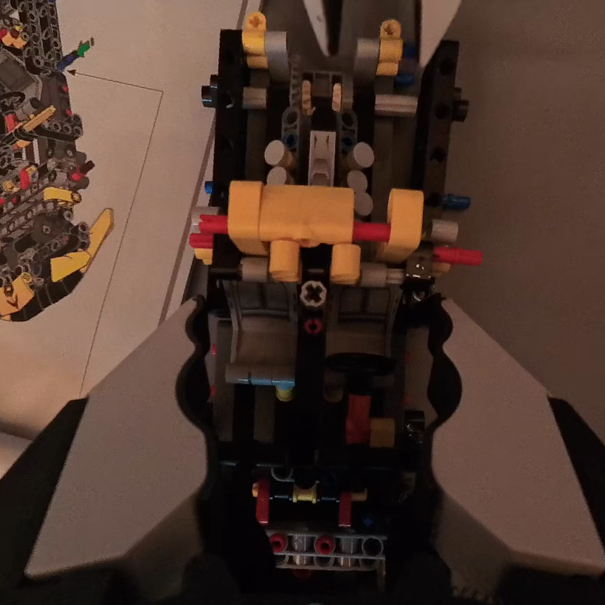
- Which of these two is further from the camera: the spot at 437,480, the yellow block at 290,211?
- The yellow block at 290,211.
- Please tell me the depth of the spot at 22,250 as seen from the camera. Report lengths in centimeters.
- 18.3 centimeters.
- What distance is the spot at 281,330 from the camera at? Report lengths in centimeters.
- 14.0 centimeters.
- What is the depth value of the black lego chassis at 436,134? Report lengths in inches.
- 5.9 inches.
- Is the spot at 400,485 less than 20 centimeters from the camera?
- Yes.
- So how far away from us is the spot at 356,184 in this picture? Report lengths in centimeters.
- 14.1 centimeters.
